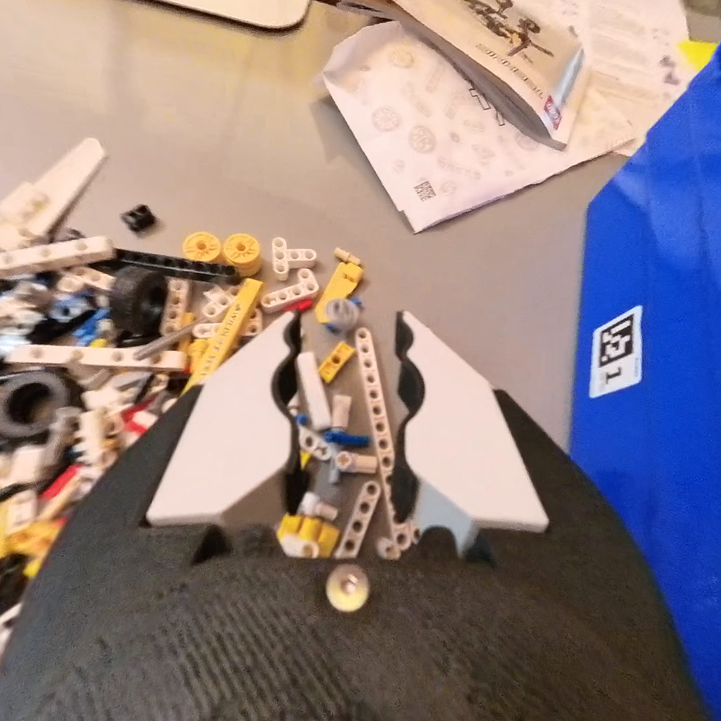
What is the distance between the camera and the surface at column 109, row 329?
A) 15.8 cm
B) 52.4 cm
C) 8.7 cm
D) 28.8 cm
A
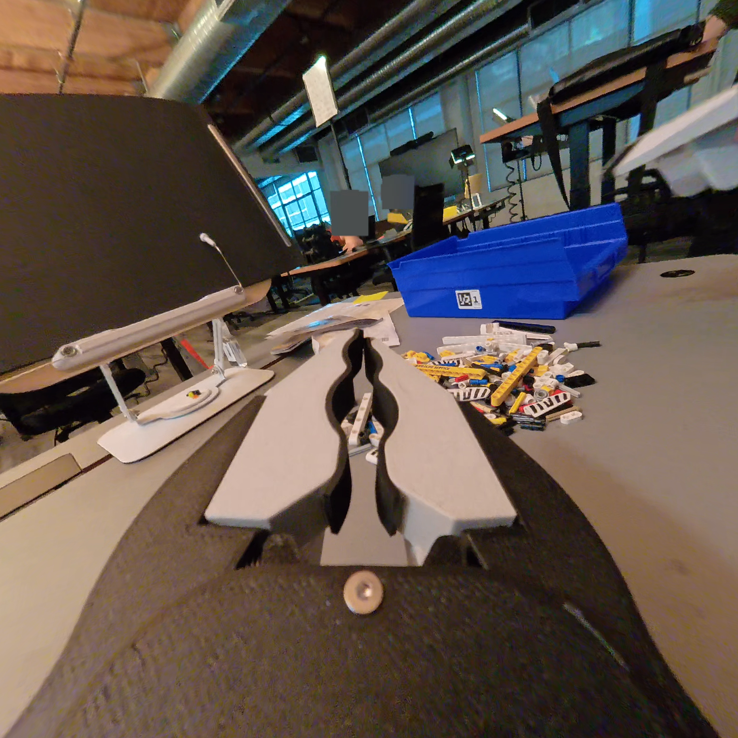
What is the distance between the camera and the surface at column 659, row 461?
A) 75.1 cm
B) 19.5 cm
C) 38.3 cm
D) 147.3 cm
B
